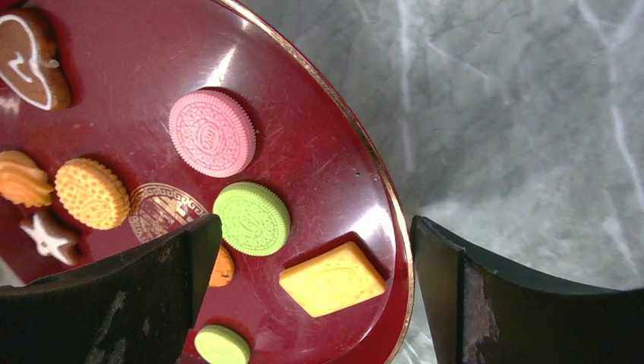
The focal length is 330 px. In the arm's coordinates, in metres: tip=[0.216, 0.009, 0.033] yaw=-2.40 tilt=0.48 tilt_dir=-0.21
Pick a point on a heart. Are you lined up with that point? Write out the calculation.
Heart: pixel (32, 75)
Going straight down, the gripper lands at: (324, 206)
Error right in the image ≈ -0.153 m
Error up in the image ≈ 0.057 m
Image right, in the arm's axes = (cos(yaw), sin(yaw)) = (cos(-2.40), sin(-2.40)) = (-0.737, -0.675)
Image up, in the arm's axes = (-sin(yaw), cos(yaw)) = (0.675, -0.737)
Move = error right * image right + error up * image up = -0.153 * (-0.737, -0.675) + 0.057 * (0.675, -0.737) = (0.151, 0.061) m
New position = tip + move = (0.216, 0.009) + (0.151, 0.061) = (0.367, 0.070) m
Distance to move = sqrt(0.151^2 + 0.061^2) = 0.163 m
Lined up (within 0.02 m)? 0.163 >= 0.02, so no
